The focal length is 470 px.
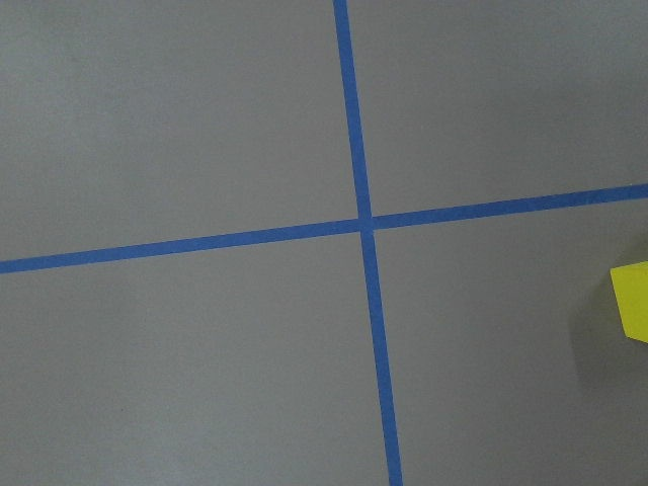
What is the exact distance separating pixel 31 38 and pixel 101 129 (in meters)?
0.10

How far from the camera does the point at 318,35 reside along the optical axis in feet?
1.17

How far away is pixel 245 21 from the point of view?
1.187ft

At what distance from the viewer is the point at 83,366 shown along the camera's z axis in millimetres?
375

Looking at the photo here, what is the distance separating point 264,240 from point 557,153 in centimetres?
22.5

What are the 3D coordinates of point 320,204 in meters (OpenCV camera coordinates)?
(-0.003, -0.031, 0.357)

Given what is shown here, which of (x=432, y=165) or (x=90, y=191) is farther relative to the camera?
(x=90, y=191)

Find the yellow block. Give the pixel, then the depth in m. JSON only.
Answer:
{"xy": [629, 301], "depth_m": 0.321}

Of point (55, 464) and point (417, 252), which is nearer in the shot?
point (417, 252)

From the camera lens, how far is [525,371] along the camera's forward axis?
0.34 metres

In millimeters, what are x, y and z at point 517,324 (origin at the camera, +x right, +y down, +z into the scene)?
(142, 58, 344)

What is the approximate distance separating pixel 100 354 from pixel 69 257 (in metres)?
0.08

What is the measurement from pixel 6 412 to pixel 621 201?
50.4cm

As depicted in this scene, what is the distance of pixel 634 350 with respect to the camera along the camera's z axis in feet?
1.10

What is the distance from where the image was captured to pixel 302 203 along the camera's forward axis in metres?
0.36

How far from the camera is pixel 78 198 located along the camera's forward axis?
14.76 inches

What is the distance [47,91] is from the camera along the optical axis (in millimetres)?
377
